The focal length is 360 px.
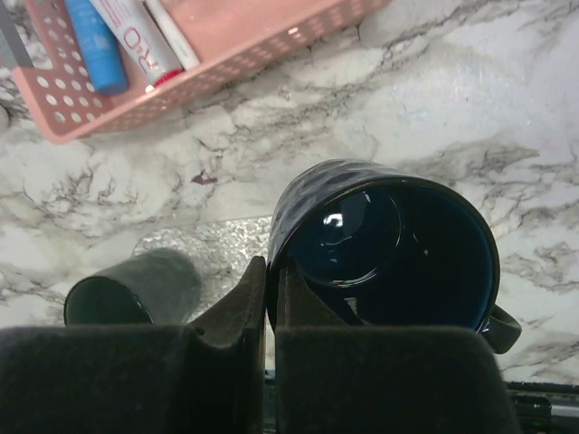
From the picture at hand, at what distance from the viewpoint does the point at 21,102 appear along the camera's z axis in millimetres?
368

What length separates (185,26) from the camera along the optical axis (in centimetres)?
30.7

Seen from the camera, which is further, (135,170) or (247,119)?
(135,170)

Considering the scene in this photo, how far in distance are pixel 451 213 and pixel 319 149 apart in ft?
0.61

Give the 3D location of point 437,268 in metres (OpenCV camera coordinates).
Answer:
(0.069, 0.024, 0.168)

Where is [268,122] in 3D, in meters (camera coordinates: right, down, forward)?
(-0.022, -0.087, 0.317)

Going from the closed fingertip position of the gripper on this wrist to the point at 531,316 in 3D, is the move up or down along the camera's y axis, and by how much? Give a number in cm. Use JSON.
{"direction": "down", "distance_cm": 6.5}

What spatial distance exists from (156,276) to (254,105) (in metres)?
0.17

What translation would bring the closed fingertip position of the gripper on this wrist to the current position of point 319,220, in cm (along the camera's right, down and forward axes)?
(2.2, -1.9, 5.7)

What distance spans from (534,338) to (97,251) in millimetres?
445

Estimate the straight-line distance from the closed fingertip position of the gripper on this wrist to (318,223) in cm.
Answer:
6.3

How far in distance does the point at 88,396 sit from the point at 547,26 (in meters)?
0.34

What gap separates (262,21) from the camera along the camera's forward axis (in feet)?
0.96

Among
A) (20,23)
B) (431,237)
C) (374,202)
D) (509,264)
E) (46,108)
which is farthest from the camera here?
(20,23)

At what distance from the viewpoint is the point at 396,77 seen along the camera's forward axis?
28.6 cm

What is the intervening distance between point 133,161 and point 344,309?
0.894ft

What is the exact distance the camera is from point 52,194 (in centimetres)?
38.7

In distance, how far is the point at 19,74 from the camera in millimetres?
267

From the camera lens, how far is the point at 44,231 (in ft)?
1.31

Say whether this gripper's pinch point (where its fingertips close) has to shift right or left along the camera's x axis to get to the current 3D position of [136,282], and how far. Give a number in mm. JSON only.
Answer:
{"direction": "left", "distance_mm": 122}

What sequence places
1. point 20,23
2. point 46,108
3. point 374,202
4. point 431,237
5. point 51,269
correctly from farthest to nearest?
point 51,269, point 20,23, point 46,108, point 374,202, point 431,237

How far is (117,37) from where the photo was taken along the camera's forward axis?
0.30m

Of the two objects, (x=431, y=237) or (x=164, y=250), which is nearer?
(x=431, y=237)

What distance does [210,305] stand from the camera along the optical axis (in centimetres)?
37.6

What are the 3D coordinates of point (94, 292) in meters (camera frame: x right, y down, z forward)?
(-0.180, 0.066, 0.320)

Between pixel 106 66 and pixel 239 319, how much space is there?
0.31m

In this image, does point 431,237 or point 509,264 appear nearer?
point 431,237
